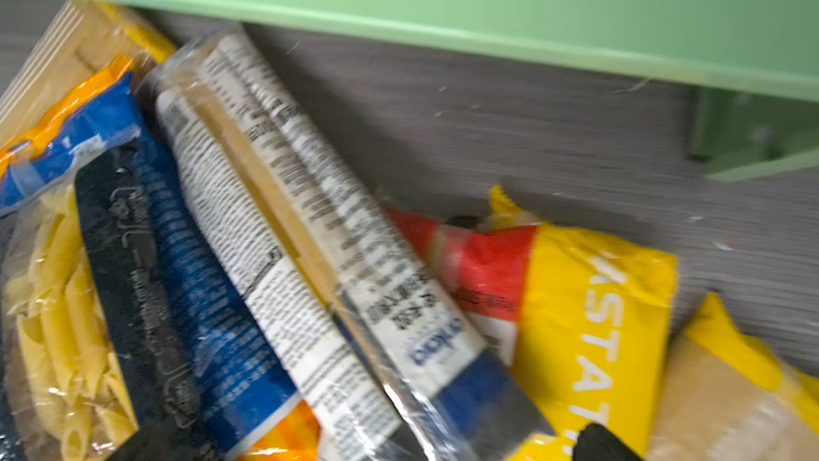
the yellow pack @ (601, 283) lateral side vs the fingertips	right
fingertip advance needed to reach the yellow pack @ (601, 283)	9.8 centimetres
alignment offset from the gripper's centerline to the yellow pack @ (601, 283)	10.8 centimetres right, then 3.4 centimetres down
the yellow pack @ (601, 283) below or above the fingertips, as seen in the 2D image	above
